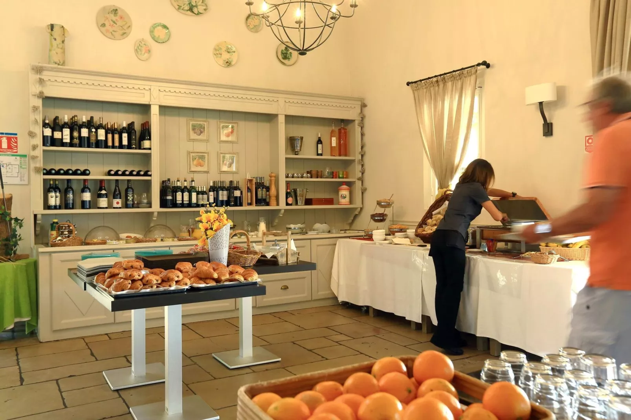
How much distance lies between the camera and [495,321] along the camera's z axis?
4094 mm

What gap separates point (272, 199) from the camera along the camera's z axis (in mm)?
6609

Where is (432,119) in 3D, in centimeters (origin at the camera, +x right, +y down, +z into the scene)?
(131, -101, 574)

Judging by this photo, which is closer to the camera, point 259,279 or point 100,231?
point 259,279

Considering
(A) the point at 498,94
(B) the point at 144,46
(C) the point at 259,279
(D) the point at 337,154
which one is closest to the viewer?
(C) the point at 259,279

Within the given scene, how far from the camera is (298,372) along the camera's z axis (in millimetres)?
3961

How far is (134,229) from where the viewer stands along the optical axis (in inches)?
238

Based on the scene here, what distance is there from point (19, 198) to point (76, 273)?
8.02 ft

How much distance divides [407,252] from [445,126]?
4.96ft

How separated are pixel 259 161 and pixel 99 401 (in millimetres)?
3951

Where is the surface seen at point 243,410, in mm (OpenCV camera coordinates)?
(-140, 391, 1003)

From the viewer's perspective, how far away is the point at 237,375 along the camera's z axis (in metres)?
3.93

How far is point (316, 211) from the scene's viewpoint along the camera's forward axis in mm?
7266

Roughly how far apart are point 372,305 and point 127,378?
272 centimetres

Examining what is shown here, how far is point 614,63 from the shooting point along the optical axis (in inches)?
153

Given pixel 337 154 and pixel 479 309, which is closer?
pixel 479 309

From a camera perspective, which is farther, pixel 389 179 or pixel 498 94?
pixel 389 179

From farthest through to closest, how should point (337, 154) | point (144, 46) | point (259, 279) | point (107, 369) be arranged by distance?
point (337, 154)
point (144, 46)
point (107, 369)
point (259, 279)

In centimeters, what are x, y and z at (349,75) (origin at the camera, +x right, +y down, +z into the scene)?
(50, -196, 752)

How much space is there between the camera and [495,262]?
4.08m

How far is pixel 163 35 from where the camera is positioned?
20.3 ft

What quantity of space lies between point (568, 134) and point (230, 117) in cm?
396

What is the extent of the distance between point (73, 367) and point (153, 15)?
13.5 ft
